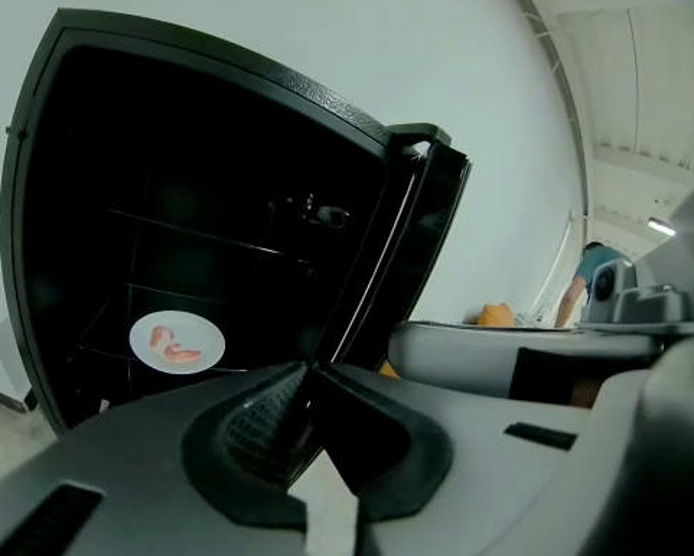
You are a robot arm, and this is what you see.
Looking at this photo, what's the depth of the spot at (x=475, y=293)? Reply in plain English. Maybe 122.0 cm.
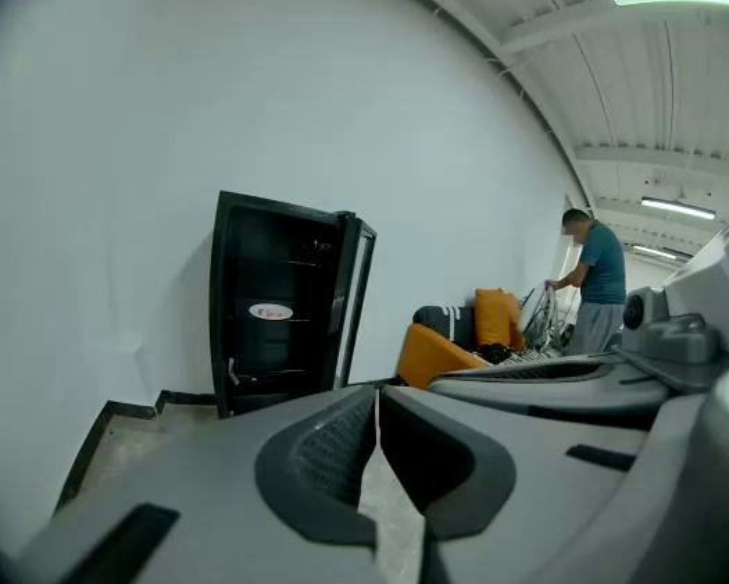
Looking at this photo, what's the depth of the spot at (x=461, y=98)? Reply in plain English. Maybe 101.7 cm.
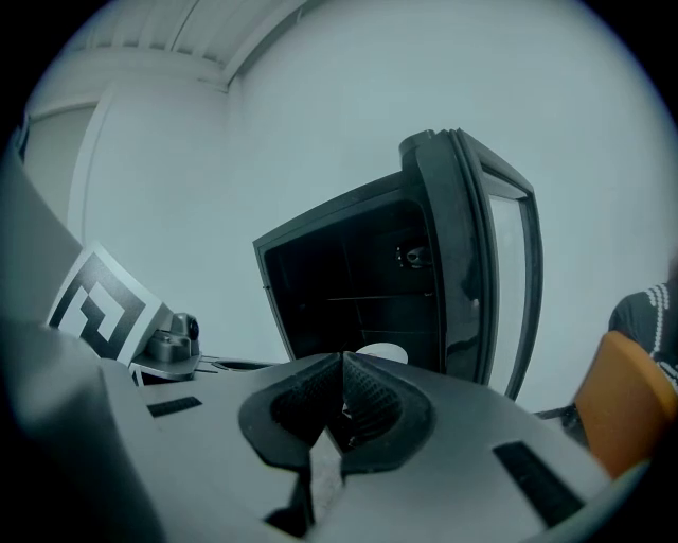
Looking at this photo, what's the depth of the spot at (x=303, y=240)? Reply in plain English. Maybe 28.8 cm.
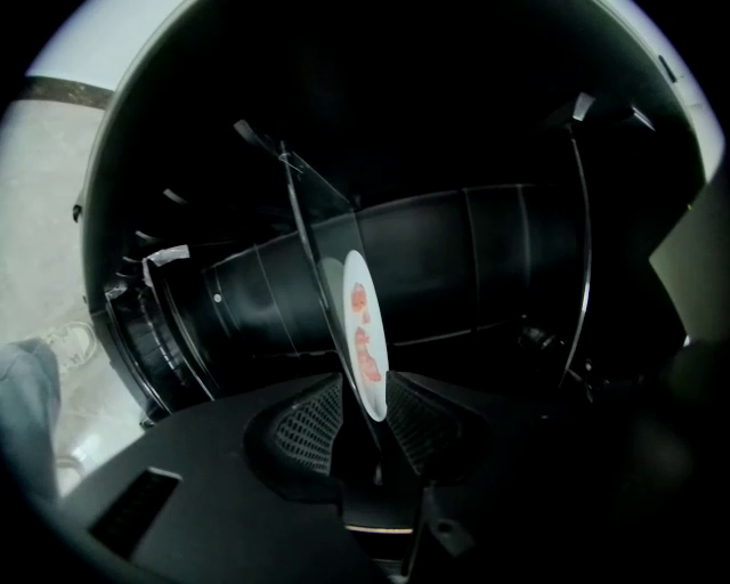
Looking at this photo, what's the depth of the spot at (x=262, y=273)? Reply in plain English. Maybe 36.2 cm.
